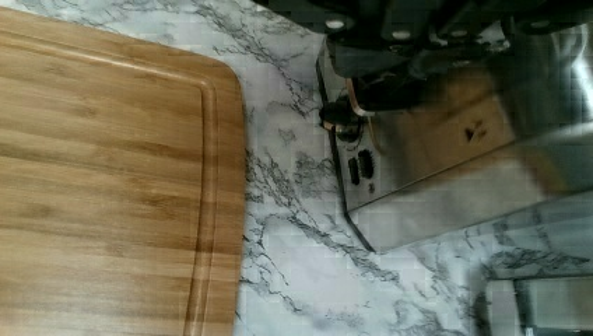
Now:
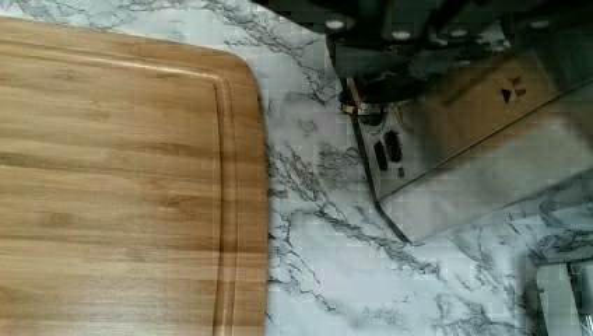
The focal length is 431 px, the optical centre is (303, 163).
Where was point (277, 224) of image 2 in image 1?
[251, 227]
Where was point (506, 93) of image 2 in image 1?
[469, 133]
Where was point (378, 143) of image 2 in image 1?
[352, 159]
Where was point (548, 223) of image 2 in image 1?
[500, 240]
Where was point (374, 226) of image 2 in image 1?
[342, 234]
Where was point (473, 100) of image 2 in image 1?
[441, 133]
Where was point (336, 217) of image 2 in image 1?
[307, 224]
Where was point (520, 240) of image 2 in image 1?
[474, 254]
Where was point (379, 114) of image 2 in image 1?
[356, 132]
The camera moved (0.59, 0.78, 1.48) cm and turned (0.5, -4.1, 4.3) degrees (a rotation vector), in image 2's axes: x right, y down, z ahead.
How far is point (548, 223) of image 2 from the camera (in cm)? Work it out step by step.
In image 1: (500, 240)
Lens distortion: small
Without the rotation = (500, 240) rotated by (-0.5, 4.1, -4.3) degrees = (545, 230)
Shift in y = 230 - 223 = 7 px, too small to triangulate
Depth ≈ 30.4 cm
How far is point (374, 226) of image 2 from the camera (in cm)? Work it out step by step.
In image 1: (342, 234)
Lens distortion: small
Without the rotation = (342, 234) rotated by (-0.5, 4.1, -4.3) degrees = (379, 234)
Shift in y = 234 - 226 = 8 px, too small to triangulate
Depth ≈ 27.5 cm
